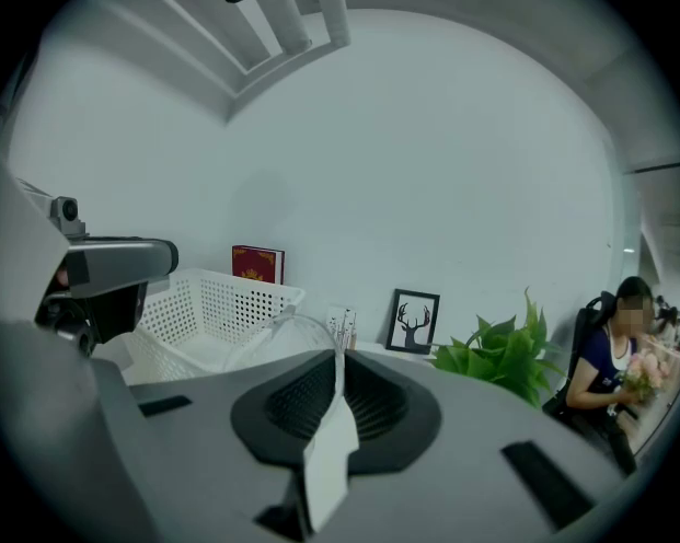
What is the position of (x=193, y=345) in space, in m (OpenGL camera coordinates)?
(-0.412, -0.210, -0.353)

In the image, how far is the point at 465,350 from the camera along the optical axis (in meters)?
0.20

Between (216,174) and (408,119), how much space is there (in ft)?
2.48

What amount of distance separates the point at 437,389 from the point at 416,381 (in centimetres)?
1.0

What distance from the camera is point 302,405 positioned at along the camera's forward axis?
7.0 centimetres

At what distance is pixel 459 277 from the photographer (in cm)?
47.3

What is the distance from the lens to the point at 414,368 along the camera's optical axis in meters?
0.08

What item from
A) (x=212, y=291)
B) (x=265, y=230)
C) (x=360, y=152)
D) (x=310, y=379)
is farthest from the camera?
(x=265, y=230)

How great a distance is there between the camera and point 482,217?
0.42 m

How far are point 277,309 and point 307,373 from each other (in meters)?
0.32

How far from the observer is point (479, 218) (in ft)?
1.40

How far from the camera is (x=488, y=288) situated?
458mm

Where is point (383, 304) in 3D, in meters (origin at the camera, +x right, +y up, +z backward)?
(0.141, -0.108, -0.518)

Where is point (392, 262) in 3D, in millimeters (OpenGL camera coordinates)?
(162, 29, -496)

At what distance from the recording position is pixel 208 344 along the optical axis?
0.37 meters

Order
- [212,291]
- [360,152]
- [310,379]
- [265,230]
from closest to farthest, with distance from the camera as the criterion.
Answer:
[310,379]
[212,291]
[360,152]
[265,230]

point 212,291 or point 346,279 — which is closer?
point 212,291

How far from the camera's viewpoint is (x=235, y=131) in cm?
49.2

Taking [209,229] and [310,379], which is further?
[209,229]

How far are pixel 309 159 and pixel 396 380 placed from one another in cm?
60.1

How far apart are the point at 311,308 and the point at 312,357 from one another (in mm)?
467

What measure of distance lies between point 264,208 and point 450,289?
68.6 cm

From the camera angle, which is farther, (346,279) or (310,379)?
(346,279)
